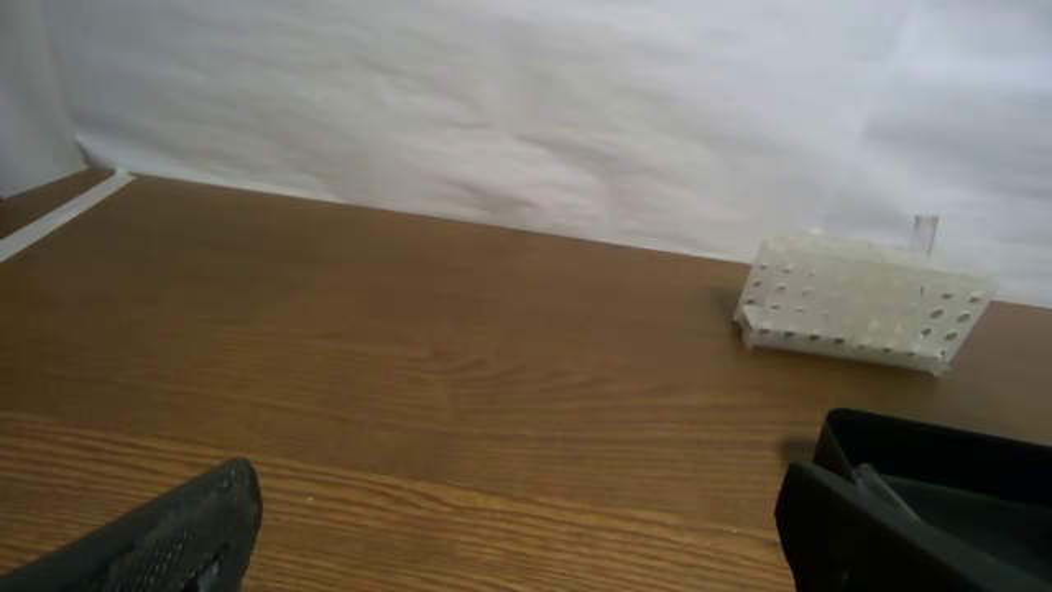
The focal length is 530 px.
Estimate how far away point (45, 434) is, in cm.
30.4
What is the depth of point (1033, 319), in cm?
59.2
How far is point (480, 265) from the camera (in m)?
0.550
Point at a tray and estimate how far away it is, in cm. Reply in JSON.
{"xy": [945, 469], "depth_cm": 34.3}
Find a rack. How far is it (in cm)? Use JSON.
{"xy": [863, 300], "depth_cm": 44.8}
